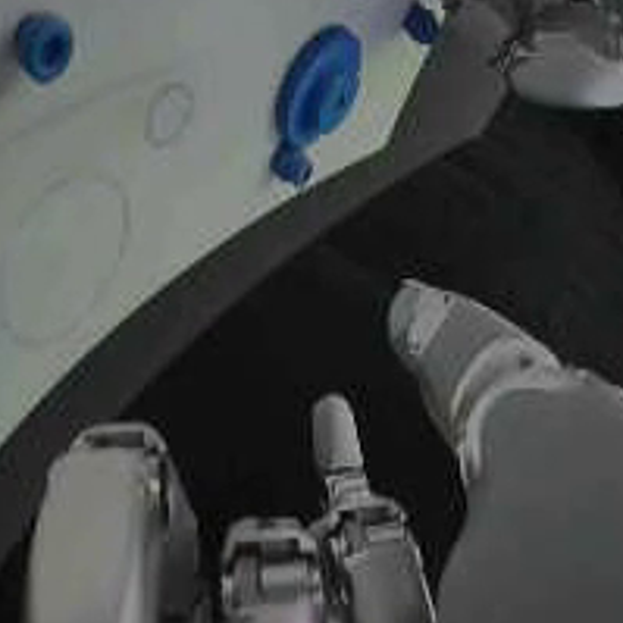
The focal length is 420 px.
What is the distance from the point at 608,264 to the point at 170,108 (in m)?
1.802

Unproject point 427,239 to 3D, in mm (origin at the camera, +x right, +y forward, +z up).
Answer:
(293, 1105, 158)

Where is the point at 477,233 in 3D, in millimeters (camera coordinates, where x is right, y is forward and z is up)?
(472, 1208, 202)

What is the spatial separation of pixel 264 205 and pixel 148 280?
0.095 m

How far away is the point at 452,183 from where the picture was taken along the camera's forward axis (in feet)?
4.245

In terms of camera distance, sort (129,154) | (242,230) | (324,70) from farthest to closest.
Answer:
(242,230), (324,70), (129,154)

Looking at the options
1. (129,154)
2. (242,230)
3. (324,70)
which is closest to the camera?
(129,154)

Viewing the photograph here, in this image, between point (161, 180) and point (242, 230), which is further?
point (242, 230)

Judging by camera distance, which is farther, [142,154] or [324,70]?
[324,70]

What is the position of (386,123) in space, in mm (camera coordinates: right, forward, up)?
(60, 384, 139)

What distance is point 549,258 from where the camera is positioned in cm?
130.0

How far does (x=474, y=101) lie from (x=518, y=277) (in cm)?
72.3

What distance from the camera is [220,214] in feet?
0.862

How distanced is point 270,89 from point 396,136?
0.809 feet

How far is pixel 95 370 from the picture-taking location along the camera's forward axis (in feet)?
0.794

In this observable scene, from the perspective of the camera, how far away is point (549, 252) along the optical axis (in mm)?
1318

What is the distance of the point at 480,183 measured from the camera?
136.1 centimetres

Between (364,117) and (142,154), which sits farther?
(364,117)

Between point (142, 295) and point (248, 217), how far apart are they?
85 mm

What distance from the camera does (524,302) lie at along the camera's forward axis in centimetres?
112.5

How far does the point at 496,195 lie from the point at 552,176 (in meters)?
0.521

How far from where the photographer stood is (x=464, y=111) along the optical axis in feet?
1.887

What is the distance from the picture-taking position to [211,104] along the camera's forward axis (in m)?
0.202
